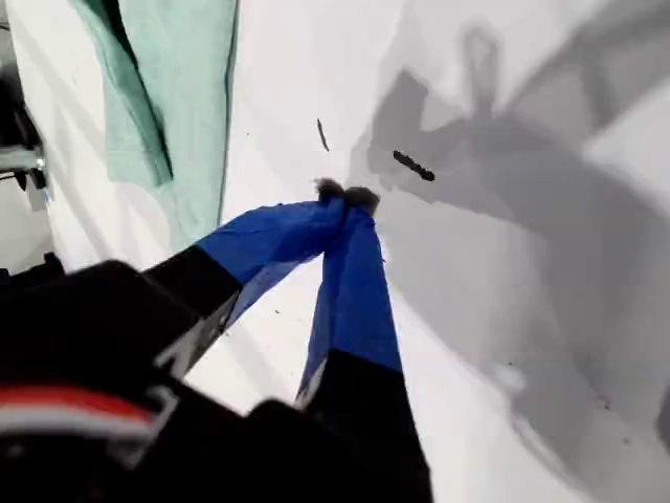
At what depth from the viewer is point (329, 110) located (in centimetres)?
17.8

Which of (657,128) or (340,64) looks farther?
(340,64)

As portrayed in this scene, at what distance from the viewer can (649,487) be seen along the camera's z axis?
0.135m

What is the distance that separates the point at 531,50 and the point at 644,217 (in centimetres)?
4.6

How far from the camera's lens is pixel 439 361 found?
181mm

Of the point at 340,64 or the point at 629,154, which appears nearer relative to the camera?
the point at 629,154

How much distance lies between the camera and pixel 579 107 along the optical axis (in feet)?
0.384

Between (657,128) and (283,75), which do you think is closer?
(657,128)

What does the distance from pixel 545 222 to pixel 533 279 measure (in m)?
0.017

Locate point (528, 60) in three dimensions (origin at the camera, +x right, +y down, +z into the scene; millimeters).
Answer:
(46, -45, 122)

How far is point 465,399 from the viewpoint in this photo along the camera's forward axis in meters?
0.177

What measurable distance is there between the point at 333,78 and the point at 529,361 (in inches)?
4.27

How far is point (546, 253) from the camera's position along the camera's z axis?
135 mm

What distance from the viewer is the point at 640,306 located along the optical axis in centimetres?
12.2

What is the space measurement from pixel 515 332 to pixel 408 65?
0.083 m

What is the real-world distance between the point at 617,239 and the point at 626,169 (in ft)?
0.055

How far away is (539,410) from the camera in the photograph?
155 mm

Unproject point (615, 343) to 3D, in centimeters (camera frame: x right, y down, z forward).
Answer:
(7.1, 2.3, 13.0)

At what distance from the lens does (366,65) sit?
0.521 feet

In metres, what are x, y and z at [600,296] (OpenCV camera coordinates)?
(0.067, 0.011, 0.128)

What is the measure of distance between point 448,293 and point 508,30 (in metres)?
0.078
